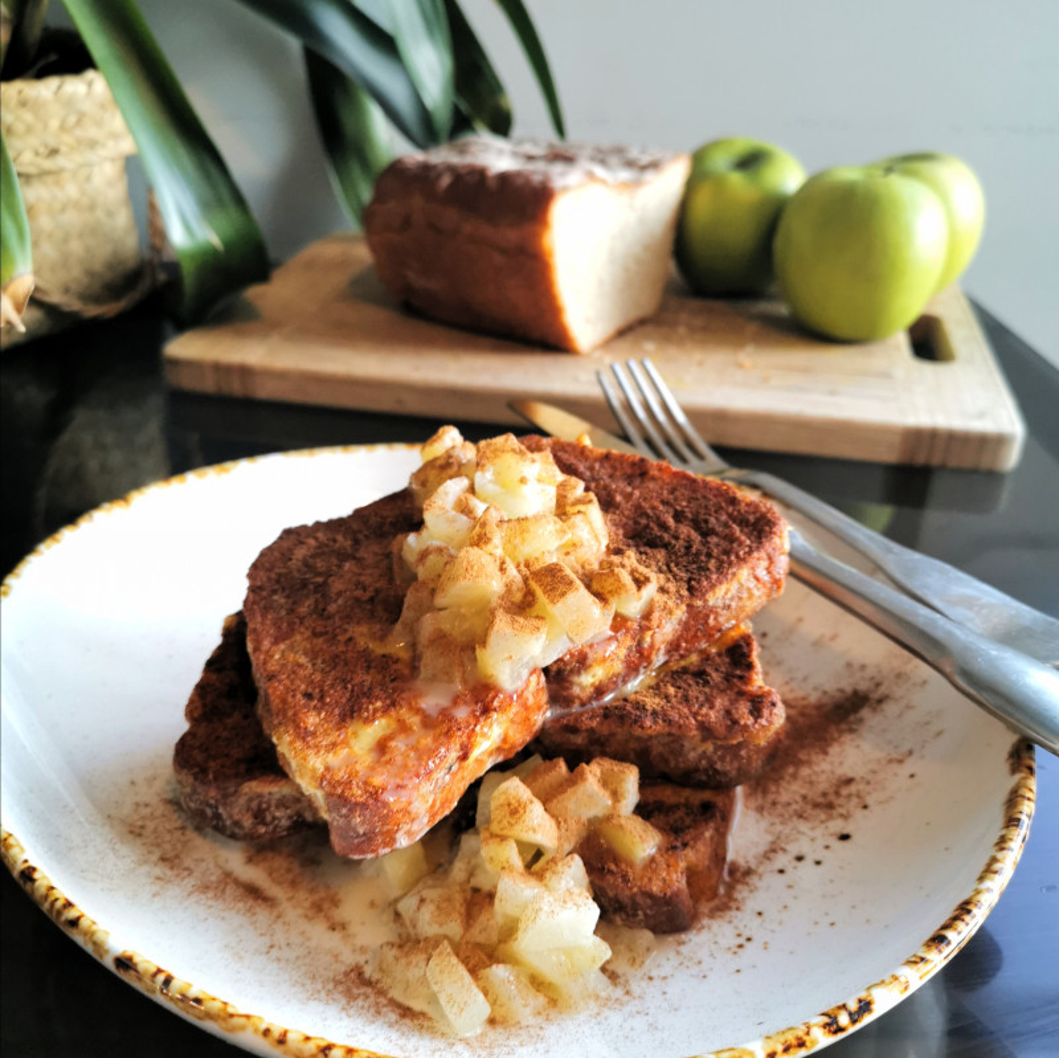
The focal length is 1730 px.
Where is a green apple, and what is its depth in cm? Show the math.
Location: (861, 252)
Edge pixels: (800, 322), (921, 180)
Apparent size = √((921 − 800)² + (322 − 180)²) = 187 px
True size ≈ 7.9 cm
Depth = focal length × true size / apparent size = 1730 × 7.9 / 187 = 73.1 cm
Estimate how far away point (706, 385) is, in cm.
68.9
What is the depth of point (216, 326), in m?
0.728
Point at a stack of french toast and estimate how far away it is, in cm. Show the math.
Location: (502, 661)
Edge pixels: (189, 703), (777, 592)
Apparent size = √((777 − 189)² + (703 − 592)²) = 598 px
True size ≈ 15.1 cm
Depth = focal length × true size / apparent size = 1730 × 15.1 / 598 = 43.7 cm
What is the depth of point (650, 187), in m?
0.761
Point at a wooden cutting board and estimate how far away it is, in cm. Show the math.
Location: (682, 340)
Edge pixels: (172, 340), (1013, 400)
Apparent size = √((1013 − 172)² + (400 − 340)²) = 843 px
True size ≈ 34.2 cm
Depth = focal length × true size / apparent size = 1730 × 34.2 / 843 = 70.2 cm
